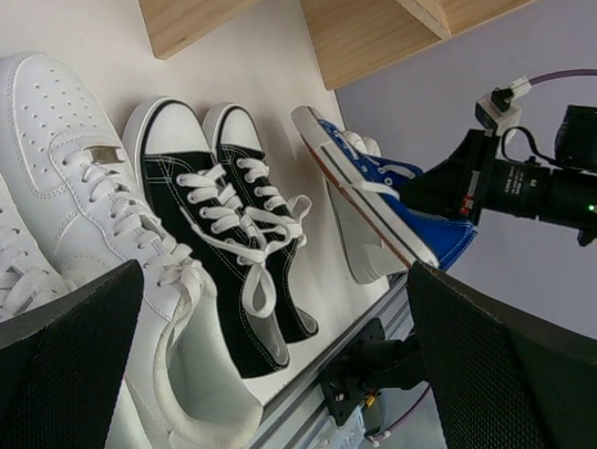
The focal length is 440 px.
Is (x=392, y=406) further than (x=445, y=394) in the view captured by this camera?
Yes

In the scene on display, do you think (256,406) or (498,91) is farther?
(498,91)

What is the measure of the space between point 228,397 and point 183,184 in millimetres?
167

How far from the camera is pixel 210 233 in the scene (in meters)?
0.353

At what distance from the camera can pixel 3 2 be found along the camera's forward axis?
29.8 cm

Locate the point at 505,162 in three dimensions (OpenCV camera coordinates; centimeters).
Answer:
(21.6, -6.5, 45.8)

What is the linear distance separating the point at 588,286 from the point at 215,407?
72.2cm

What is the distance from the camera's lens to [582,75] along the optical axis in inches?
26.71

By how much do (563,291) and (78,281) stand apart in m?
0.793

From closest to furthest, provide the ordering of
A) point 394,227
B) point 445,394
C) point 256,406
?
1. point 445,394
2. point 256,406
3. point 394,227

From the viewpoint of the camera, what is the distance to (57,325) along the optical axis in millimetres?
89

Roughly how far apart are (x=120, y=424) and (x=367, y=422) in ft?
1.519

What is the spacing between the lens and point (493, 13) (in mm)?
591

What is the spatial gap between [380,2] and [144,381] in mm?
624

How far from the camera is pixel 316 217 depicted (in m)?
0.616

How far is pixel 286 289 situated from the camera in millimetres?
403

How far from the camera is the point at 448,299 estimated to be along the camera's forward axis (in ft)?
0.379

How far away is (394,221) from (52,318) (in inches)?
14.81

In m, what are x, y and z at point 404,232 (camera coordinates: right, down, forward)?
(0.104, 0.007, 0.431)

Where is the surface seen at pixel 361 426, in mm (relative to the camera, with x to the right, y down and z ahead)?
(85, 272, 594)

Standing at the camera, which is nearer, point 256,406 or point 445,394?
point 445,394

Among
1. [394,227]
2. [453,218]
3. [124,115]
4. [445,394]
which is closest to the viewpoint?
[445,394]

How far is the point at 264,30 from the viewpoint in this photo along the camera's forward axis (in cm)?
60.6
